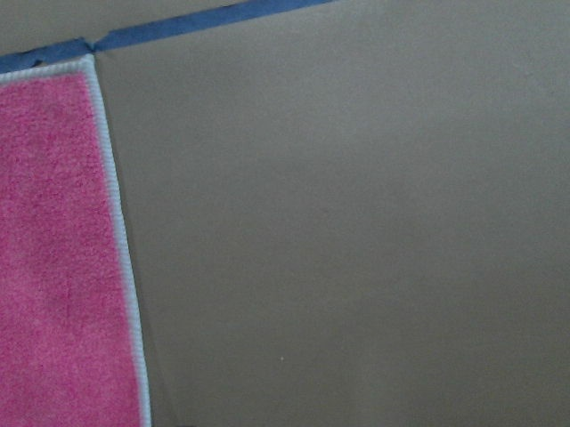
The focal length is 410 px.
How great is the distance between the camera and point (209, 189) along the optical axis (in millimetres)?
216

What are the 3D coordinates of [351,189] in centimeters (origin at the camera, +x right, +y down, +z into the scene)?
(3.4, -1.2, 21.4)

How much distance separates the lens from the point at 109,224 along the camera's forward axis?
0.211 m

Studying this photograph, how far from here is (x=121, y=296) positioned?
8.23 inches

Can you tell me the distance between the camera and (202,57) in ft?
0.721

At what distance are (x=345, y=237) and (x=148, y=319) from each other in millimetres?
110

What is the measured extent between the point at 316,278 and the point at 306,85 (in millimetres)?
102

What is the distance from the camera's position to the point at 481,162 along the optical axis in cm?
21.5

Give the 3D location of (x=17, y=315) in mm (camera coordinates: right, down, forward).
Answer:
(-137, 53, 209)

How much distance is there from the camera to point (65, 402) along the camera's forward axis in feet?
0.676

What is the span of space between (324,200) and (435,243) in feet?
0.200

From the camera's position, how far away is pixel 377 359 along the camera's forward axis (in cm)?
20.9

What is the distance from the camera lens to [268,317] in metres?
0.211

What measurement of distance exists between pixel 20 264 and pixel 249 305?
0.391ft

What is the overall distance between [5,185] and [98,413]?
126 mm

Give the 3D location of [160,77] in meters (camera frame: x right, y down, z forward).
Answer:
(-0.067, -0.072, 0.220)

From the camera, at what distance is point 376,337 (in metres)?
0.210

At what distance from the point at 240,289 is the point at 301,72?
11.8 centimetres
